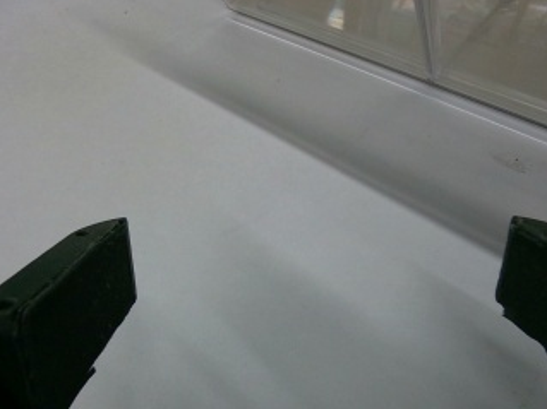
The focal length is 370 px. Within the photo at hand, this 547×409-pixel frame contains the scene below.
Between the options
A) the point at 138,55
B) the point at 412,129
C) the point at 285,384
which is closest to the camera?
the point at 285,384

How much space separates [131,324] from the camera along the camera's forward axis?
4.94 inches

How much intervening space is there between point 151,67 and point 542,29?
19.2 cm

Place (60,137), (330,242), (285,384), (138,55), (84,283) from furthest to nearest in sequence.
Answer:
(138,55)
(60,137)
(330,242)
(285,384)
(84,283)

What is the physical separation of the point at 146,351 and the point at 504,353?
4.24 inches

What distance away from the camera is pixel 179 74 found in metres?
0.198

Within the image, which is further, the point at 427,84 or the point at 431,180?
the point at 427,84

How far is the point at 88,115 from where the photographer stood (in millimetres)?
190

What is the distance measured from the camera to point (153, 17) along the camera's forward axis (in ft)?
0.770

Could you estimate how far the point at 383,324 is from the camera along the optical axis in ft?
0.373

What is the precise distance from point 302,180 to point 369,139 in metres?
0.034

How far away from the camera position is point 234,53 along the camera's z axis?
0.660ft

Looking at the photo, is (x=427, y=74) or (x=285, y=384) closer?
(x=285, y=384)

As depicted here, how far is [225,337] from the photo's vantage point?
0.119m

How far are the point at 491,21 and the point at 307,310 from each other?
16.1 cm

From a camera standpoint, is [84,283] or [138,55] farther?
[138,55]

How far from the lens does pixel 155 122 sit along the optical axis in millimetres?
180

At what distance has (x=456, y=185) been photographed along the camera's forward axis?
137 millimetres

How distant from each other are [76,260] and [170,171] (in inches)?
3.74

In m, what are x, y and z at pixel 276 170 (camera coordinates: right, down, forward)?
(0.001, -0.014, 0.153)

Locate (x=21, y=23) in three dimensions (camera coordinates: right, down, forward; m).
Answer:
(-0.172, -0.124, 0.255)

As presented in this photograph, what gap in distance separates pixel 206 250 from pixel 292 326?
4.2 centimetres

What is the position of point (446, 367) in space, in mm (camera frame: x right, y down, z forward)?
(49, 46, 105)
